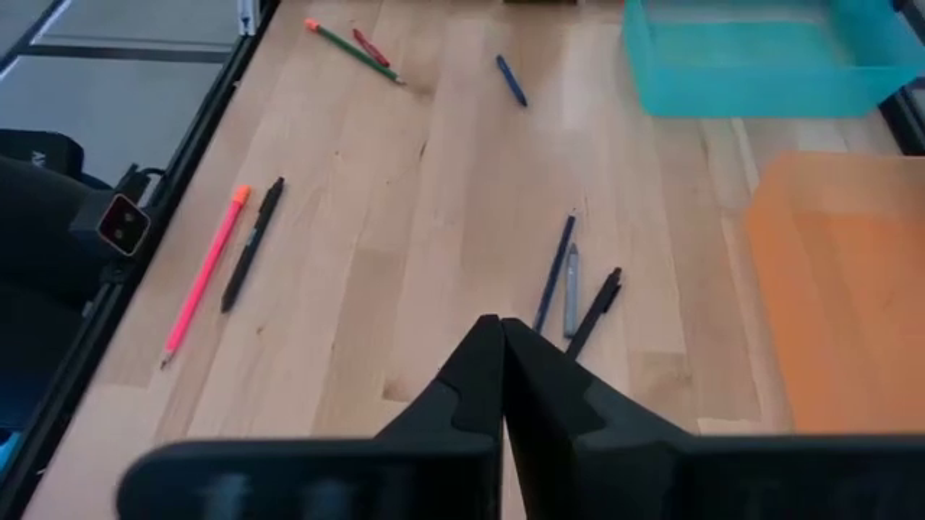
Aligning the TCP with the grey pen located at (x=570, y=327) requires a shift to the right.
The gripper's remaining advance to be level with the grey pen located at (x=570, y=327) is 23.8 cm.
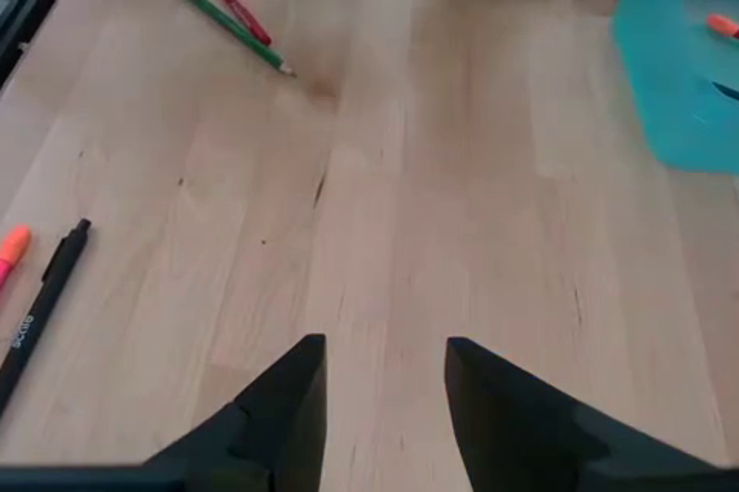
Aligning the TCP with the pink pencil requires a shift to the left.
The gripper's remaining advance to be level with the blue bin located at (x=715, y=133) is 23.8 cm.
